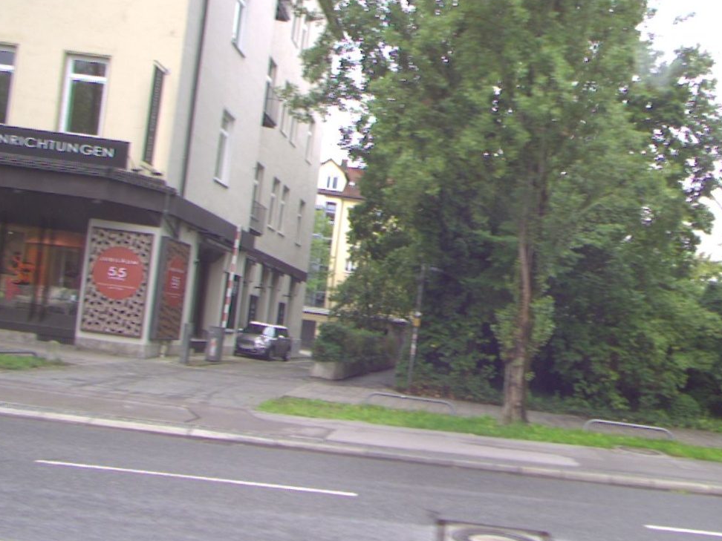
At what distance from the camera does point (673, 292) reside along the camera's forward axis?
2197 cm

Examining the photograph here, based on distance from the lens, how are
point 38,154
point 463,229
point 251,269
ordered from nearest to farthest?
1. point 463,229
2. point 38,154
3. point 251,269

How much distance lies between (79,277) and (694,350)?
61.6 feet

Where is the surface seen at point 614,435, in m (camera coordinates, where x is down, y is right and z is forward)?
(3.32, 5.32, 14.64)

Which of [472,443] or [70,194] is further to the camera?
[70,194]

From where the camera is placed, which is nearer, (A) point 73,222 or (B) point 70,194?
(B) point 70,194

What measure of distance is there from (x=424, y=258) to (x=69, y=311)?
1163cm

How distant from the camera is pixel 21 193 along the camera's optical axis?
2077 cm

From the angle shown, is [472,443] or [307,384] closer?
[472,443]

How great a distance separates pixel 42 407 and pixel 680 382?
51.5 ft

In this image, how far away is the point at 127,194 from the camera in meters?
20.6

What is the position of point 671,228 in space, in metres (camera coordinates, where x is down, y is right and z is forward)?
(-1.18, 8.73, 19.86)

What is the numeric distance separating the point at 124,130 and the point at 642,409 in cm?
1604

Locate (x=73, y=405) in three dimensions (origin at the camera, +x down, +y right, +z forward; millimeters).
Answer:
(1977, -4245, 11610)

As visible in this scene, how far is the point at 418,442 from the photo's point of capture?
37.5 feet

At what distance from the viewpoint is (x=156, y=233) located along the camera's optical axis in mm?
21317

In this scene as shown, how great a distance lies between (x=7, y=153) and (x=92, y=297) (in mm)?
4039

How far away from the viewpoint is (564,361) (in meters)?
19.0

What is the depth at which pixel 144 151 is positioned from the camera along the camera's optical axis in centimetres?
2159

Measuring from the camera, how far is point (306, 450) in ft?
33.5

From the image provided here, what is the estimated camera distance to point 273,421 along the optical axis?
12.0 metres

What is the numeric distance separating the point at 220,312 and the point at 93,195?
7.24m

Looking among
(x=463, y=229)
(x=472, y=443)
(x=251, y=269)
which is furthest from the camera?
(x=251, y=269)
